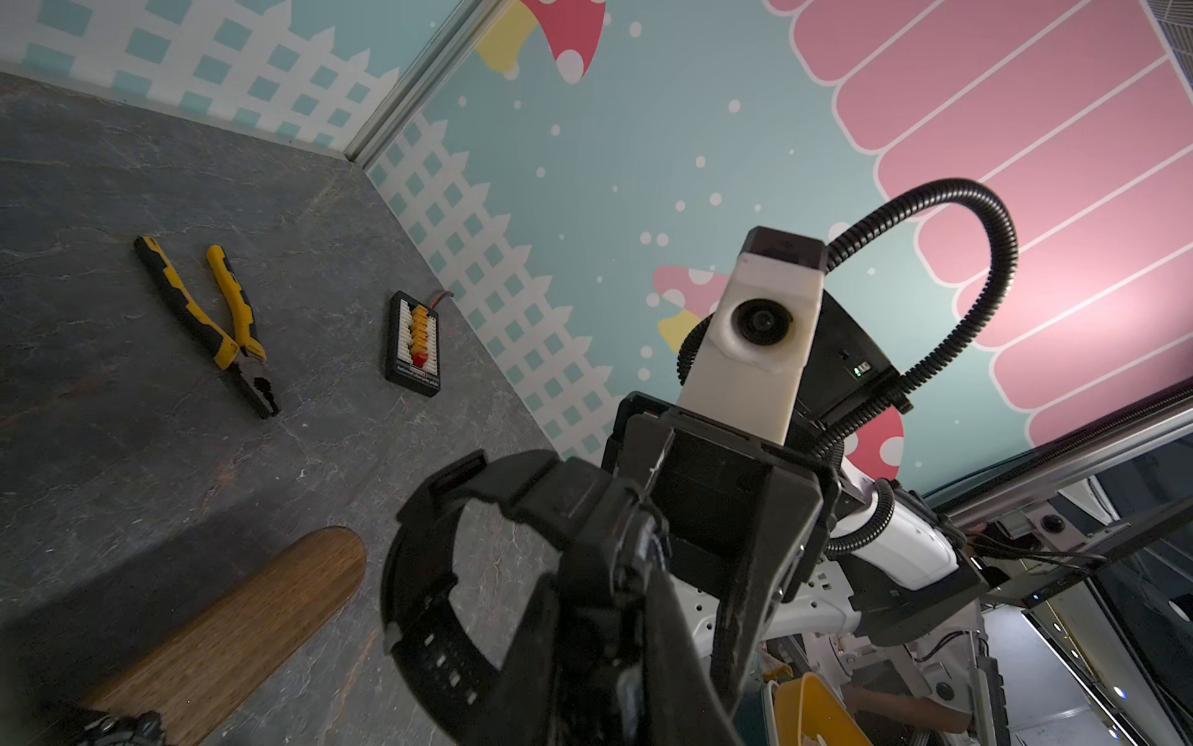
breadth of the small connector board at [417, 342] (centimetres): 6.7
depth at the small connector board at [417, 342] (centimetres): 55.9
